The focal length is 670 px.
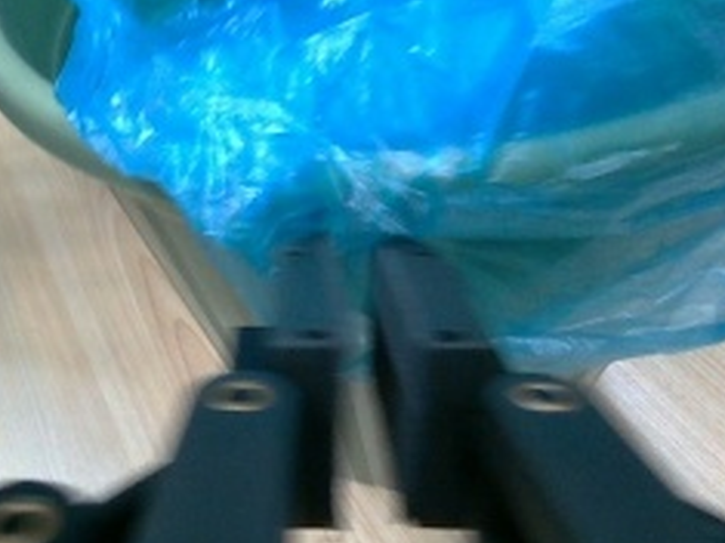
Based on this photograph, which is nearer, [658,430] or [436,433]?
[436,433]

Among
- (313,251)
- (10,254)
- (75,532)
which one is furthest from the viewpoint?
(10,254)

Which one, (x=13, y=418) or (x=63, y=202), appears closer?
(x=13, y=418)

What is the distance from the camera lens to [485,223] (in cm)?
12.9

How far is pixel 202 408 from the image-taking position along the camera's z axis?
0.068 m

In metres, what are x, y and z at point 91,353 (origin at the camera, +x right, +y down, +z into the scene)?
(-0.133, 0.040, 0.317)

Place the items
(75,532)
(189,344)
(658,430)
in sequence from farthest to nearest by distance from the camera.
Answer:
(189,344) → (658,430) → (75,532)

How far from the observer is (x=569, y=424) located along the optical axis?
69 millimetres

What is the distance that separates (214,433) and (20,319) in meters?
0.316

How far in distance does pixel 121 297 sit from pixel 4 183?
0.134 metres

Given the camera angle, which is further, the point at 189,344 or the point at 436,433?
the point at 189,344

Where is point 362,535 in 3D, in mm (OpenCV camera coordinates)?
(-1, 101, 259)

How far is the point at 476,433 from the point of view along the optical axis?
0.252 ft

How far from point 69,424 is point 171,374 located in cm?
5.1

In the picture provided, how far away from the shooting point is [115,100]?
141 mm

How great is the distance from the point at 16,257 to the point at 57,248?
0.077 feet

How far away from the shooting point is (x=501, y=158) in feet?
0.430

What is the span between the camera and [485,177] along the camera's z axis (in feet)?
0.430

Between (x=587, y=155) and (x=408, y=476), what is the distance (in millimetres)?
77

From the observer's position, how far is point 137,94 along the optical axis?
0.465 feet

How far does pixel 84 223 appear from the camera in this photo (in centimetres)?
37.2

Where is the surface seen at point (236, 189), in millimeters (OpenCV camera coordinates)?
(-22, -14, 112)
